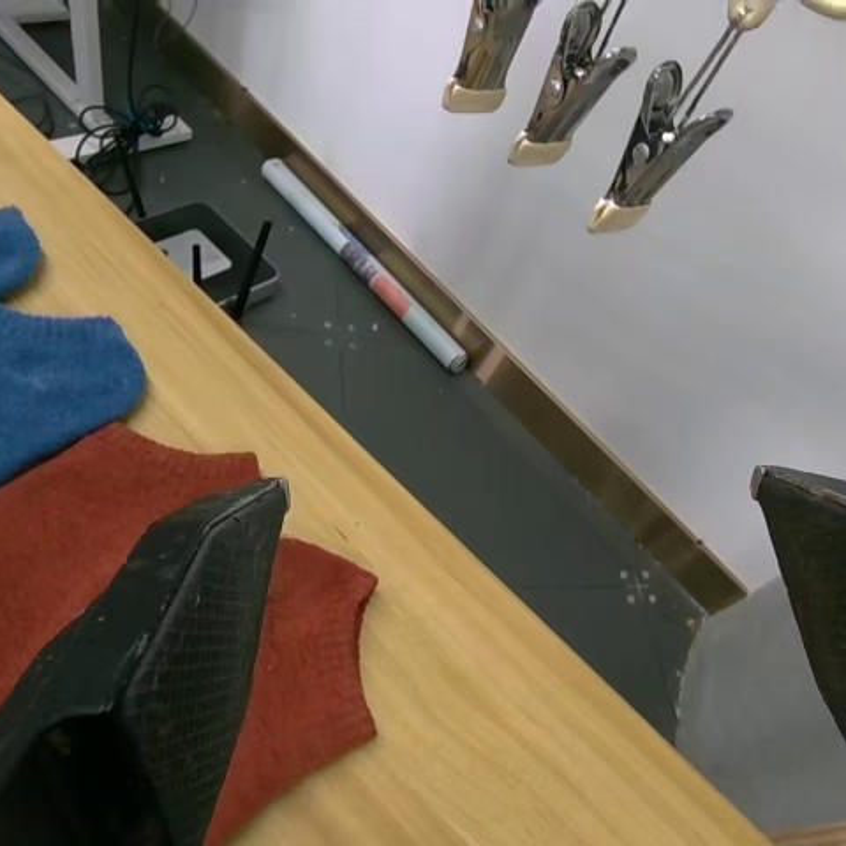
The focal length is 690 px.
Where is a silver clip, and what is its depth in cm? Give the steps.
Position in the image: (490, 69)
Edges: (464, 46), (511, 61)
Size in the image = √((511 − 464)² + (61 − 46)²) = 49 px
Actual size ≈ 1.6 cm
Depth = focal length × actual size / size in the image = 690 × 1.6 / 49 = 22.5 cm
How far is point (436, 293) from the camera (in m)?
1.234
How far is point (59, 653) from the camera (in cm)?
6.2
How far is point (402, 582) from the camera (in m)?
0.339
